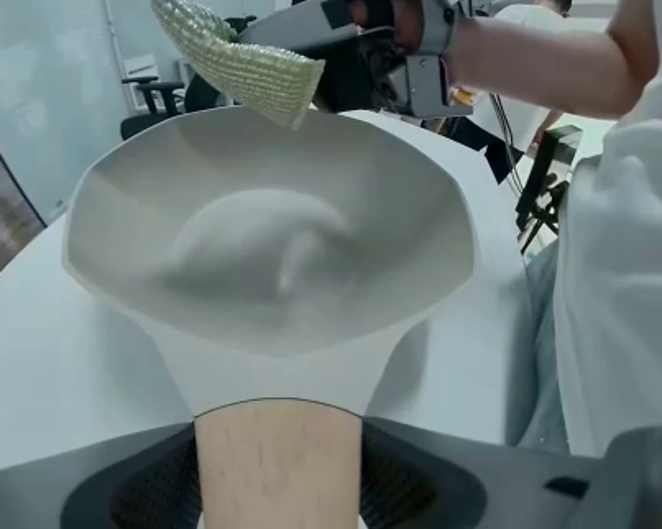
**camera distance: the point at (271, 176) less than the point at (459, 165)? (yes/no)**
yes

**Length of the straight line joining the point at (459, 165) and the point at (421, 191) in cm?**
40.3 centimetres

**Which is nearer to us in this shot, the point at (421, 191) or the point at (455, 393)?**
the point at (455, 393)

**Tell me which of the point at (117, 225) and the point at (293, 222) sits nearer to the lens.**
the point at (117, 225)

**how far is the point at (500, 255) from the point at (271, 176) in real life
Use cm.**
33.6 centimetres

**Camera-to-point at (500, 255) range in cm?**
34.9 centimetres

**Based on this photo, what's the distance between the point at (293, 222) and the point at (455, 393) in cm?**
23.4 centimetres

